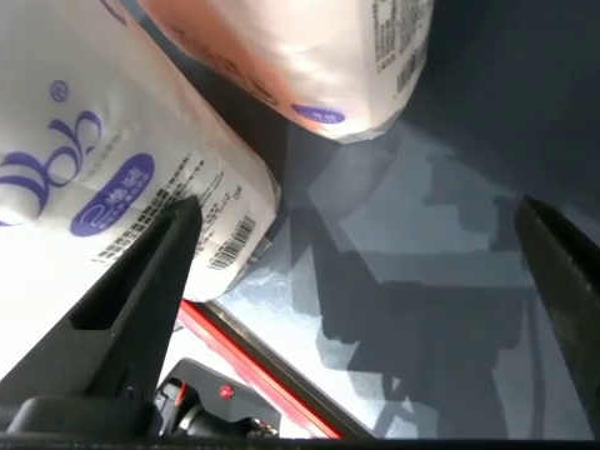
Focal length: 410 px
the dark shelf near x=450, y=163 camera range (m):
0.200
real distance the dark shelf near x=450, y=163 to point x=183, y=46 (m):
0.150
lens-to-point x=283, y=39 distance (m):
0.133
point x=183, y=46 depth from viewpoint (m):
0.216
